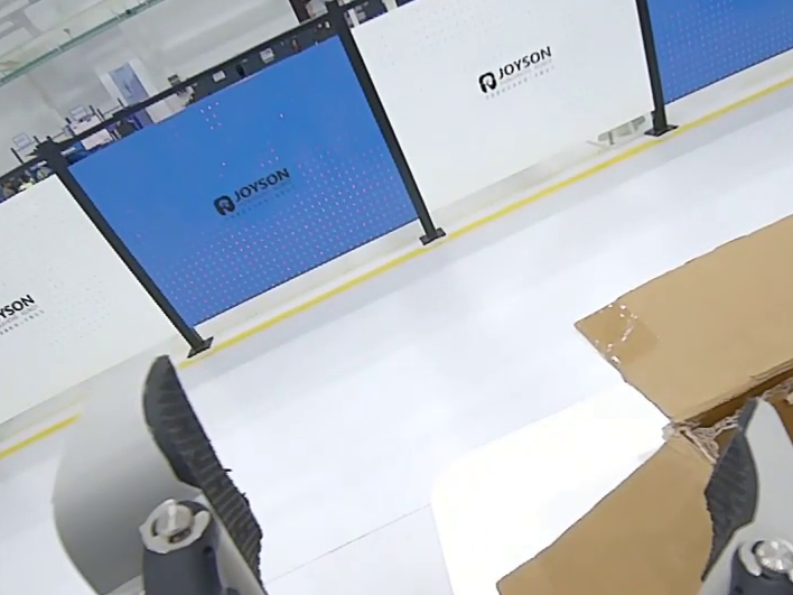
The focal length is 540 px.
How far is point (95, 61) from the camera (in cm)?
745.2
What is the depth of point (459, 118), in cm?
265.3
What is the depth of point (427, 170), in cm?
273.8
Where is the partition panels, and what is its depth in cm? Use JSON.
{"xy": [509, 66], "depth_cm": 259.2}
